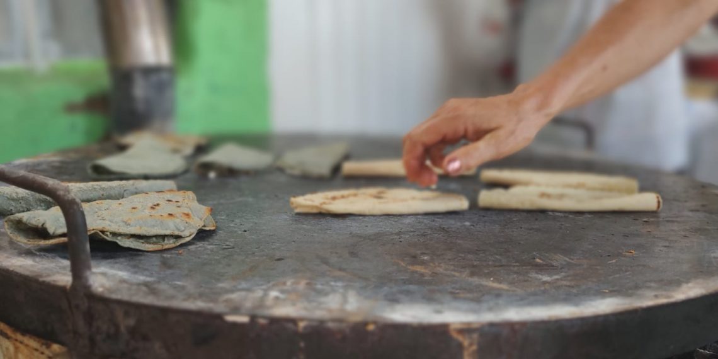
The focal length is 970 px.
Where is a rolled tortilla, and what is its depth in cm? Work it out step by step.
Location: (567, 200)
Edge pixels: (478, 198), (661, 201)
Size in pixels = √((661 - 478)² + (201 - 198)²) = 183 px
Actual size ≈ 16.9 cm
Distance from the camera = focal length × actual size / size in pixels = 970 × 16.9 / 183 = 89.6 cm
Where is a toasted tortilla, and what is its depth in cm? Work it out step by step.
Location: (121, 221)
Edge pixels: (5, 228), (210, 216)
Size in pixels = √((210 - 5)² + (228 - 216)²) = 205 px
Actual size ≈ 16.1 cm
Distance from the camera = focal length × actual size / size in pixels = 970 × 16.1 / 205 = 76.2 cm
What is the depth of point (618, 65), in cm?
92.4
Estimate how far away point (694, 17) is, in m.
0.94
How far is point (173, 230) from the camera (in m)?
0.76
